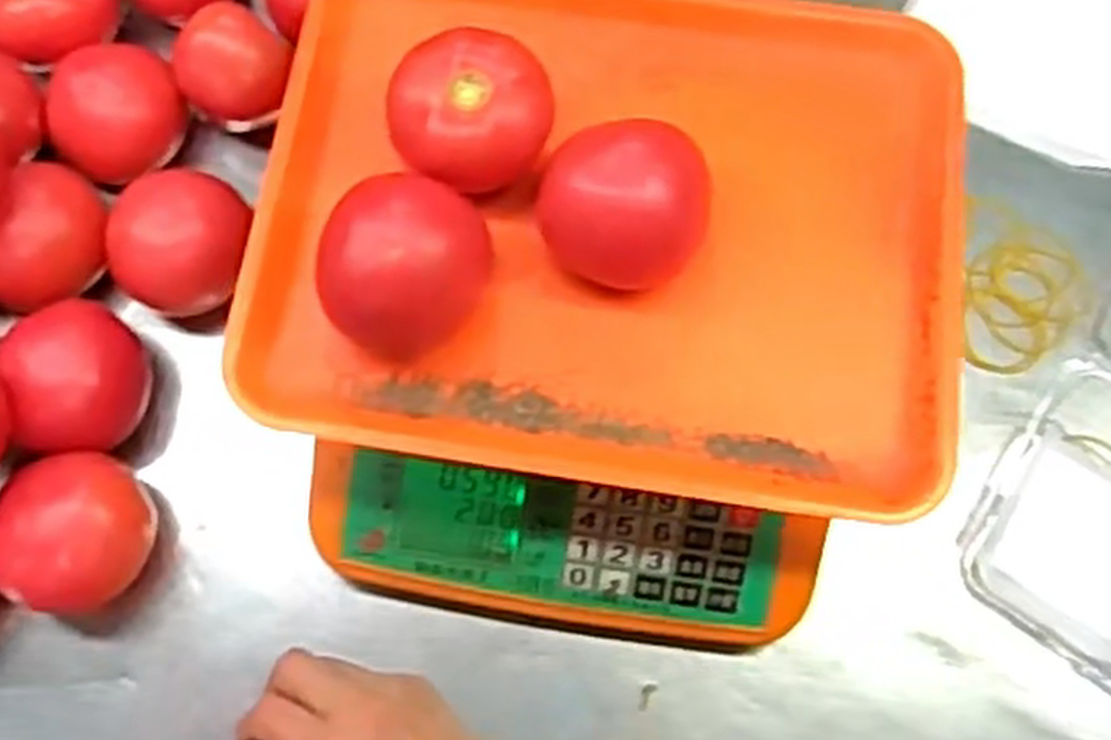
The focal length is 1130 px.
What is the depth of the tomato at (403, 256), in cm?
44.9
